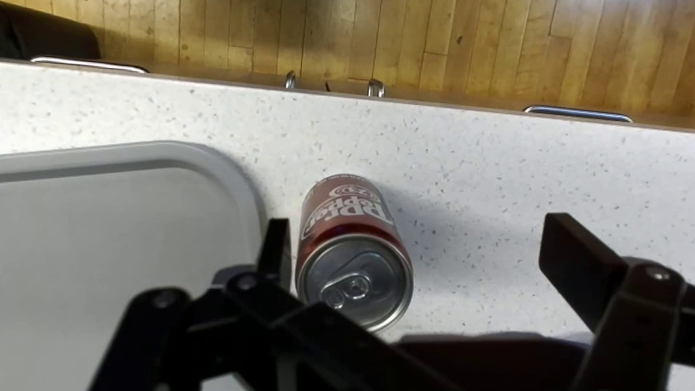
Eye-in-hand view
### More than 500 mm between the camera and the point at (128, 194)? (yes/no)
no

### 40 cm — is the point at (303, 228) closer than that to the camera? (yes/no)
yes

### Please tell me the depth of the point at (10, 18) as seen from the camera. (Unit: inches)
about 28.6 in

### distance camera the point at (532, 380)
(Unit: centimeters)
about 8.5 cm

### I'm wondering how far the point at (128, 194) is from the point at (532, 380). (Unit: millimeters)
about 282 mm

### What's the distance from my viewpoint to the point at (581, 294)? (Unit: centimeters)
about 14.0 cm

